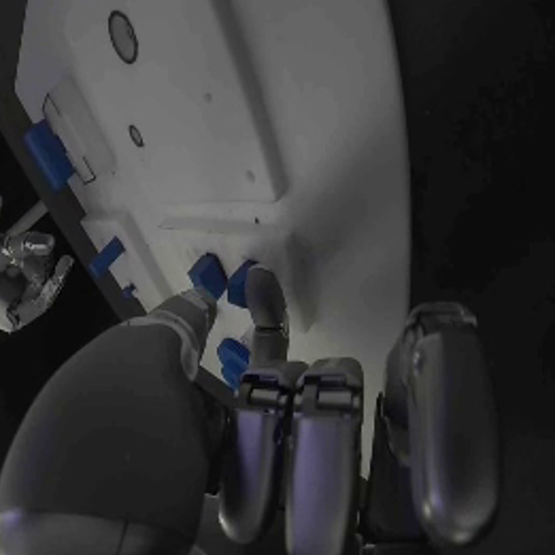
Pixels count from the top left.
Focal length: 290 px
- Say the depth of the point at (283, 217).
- 14.2 centimeters.
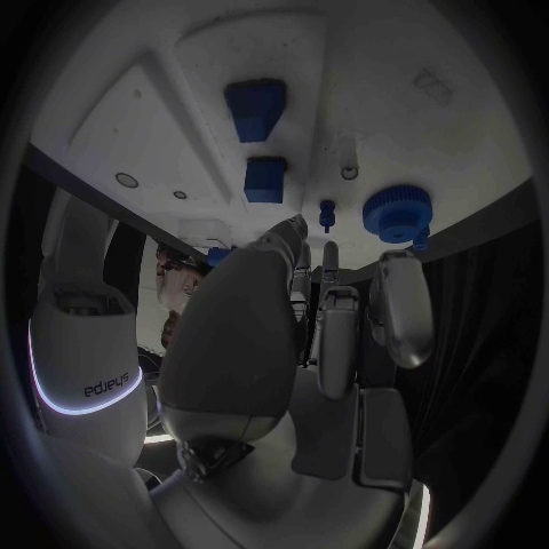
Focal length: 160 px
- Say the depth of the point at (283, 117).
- 5.6 centimeters.
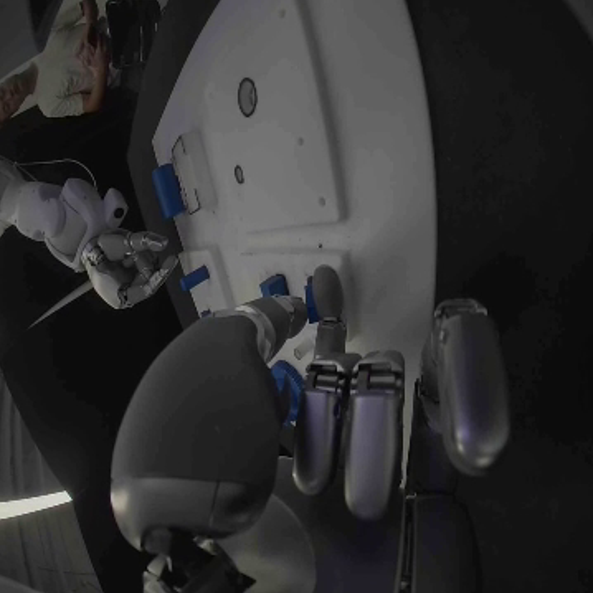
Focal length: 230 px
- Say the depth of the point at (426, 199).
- 9.8 centimeters.
